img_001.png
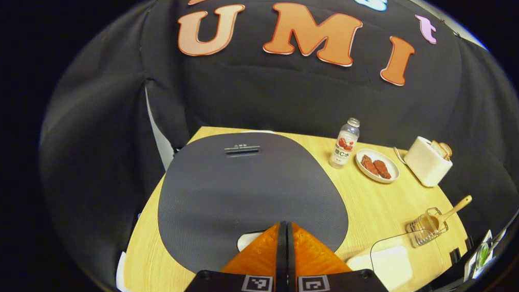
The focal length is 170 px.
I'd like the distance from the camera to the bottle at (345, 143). 442 millimetres
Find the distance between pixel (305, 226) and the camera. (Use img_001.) 137 millimetres
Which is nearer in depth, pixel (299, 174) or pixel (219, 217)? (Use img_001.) pixel (219, 217)
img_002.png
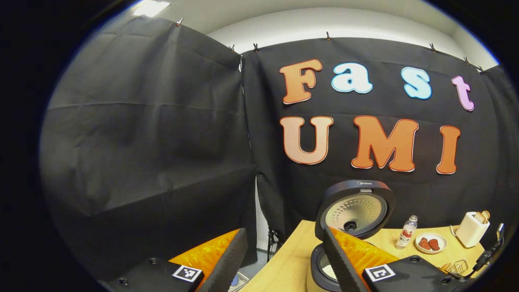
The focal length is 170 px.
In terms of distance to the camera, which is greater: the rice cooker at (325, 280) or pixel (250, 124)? pixel (250, 124)
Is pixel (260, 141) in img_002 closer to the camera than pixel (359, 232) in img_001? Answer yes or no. no
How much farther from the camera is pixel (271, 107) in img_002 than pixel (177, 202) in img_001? 901 millimetres
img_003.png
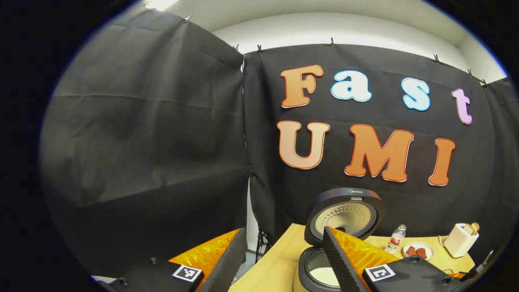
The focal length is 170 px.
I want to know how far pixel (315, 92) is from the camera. 885 millimetres
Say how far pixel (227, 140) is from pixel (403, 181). 1027 millimetres
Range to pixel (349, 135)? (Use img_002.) 763 millimetres
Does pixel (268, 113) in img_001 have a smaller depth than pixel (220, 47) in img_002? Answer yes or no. yes
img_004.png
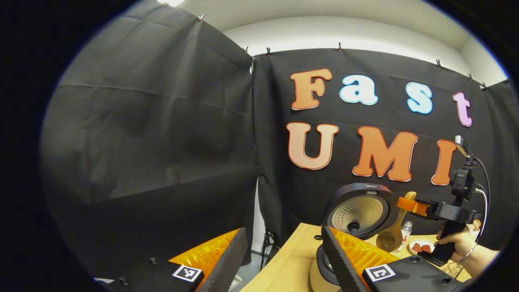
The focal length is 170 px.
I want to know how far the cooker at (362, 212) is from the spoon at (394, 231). 138 millimetres
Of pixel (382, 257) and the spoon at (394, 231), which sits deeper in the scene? the spoon at (394, 231)
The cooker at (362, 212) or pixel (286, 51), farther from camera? pixel (286, 51)
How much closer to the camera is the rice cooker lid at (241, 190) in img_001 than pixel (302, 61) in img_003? 750 millimetres
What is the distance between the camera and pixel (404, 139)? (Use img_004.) 642 millimetres
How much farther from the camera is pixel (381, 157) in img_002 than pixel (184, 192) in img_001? 500 millimetres
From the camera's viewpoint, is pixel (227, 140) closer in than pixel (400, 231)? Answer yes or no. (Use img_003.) no
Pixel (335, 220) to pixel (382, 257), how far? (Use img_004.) 425 millimetres
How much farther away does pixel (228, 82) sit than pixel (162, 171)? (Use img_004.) 385 millimetres
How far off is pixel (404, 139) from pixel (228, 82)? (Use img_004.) 1068 millimetres
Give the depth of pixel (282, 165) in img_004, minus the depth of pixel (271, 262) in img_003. 566 millimetres
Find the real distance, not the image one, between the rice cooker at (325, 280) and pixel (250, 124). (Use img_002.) 1024 millimetres
